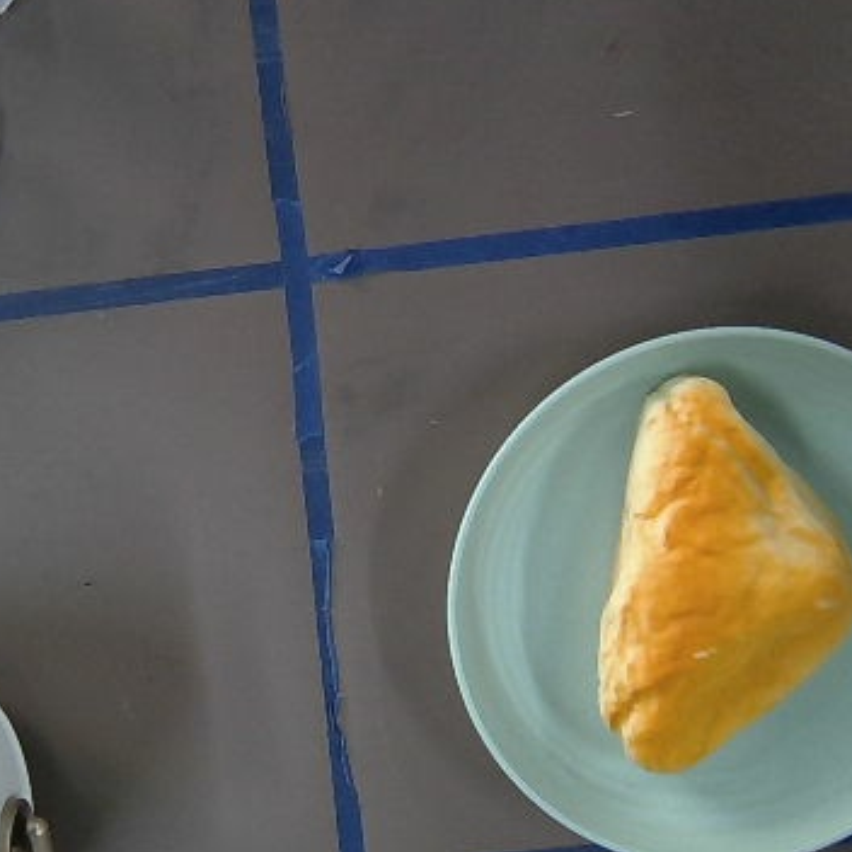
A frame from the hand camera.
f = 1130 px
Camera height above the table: 42.8 cm
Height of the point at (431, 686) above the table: 0.0 cm
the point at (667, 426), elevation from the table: 2.9 cm
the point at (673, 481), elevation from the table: 3.8 cm
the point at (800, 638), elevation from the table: 4.2 cm
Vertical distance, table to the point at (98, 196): 0.0 cm
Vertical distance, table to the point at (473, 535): 1.8 cm
